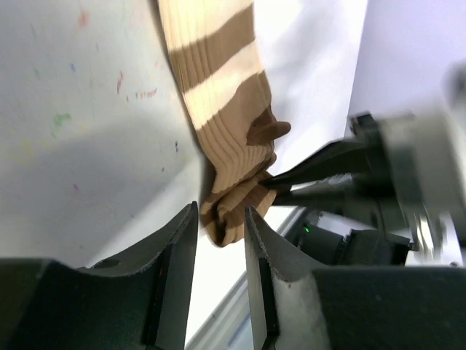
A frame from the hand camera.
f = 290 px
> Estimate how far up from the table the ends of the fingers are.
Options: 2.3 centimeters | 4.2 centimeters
4.2 centimeters
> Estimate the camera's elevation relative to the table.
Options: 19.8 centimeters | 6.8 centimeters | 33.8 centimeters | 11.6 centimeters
11.6 centimeters
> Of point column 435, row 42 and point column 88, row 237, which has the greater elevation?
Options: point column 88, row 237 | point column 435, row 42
point column 435, row 42
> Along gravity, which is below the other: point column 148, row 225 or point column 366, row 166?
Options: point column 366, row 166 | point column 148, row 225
point column 148, row 225
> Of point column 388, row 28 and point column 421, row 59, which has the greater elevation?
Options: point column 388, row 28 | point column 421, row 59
point column 421, row 59
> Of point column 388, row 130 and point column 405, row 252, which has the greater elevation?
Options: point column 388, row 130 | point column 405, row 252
point column 405, row 252
